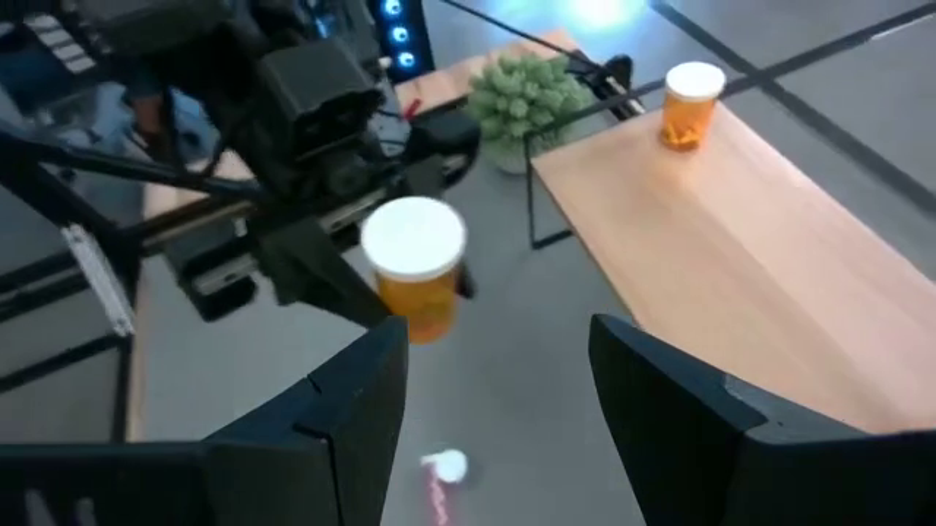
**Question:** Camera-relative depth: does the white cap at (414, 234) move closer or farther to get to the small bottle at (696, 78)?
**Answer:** farther

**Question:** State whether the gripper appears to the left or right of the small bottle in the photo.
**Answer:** left

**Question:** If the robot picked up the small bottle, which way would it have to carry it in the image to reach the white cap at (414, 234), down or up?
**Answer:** down

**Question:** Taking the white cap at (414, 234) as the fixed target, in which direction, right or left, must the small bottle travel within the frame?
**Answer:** left

